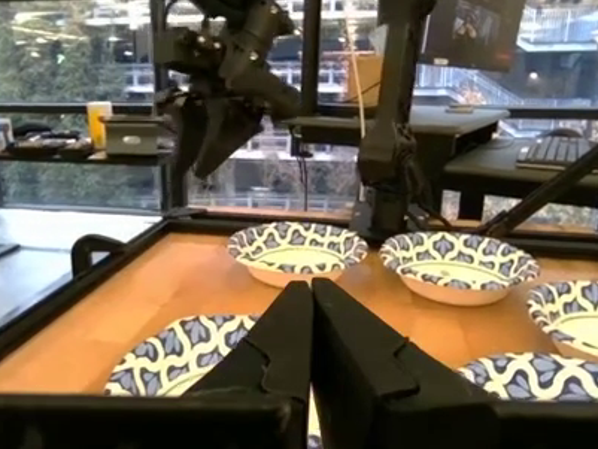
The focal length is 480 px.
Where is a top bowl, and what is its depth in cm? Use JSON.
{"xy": [442, 257], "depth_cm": 65.8}
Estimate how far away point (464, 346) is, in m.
0.465
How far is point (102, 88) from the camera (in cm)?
334.2
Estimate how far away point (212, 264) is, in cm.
67.8
